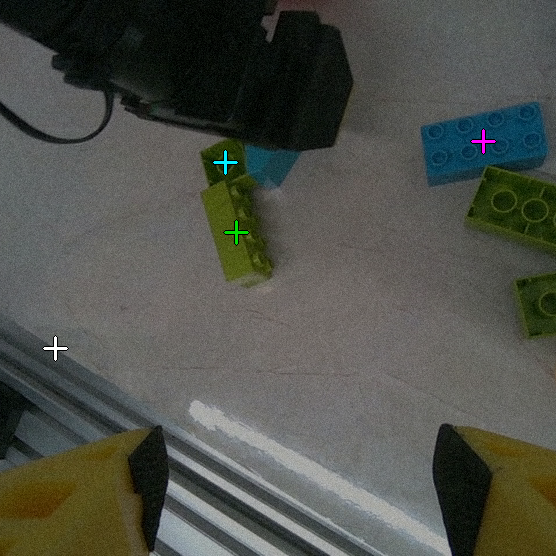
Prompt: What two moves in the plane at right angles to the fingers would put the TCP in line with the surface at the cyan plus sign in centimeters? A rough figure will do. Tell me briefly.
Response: Just 5 cm to the left and 1 cm up.

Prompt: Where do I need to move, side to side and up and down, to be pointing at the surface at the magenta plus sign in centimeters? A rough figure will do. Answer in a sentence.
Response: Move 10 cm to the right and 3 cm up to align with the surface at the magenta plus sign.

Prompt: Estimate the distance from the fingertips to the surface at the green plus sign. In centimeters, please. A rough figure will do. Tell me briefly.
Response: 20 cm in a straight line.

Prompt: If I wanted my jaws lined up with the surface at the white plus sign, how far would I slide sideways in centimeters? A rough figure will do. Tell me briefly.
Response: Maybe 19 cm to the left.

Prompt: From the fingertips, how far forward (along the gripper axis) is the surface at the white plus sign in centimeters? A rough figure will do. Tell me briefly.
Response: Looks like 23 cm.

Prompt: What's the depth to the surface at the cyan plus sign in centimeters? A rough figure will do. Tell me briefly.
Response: I'd estimate 31 cm.

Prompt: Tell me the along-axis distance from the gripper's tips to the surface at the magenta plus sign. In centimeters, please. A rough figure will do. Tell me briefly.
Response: Approximately 19 cm.

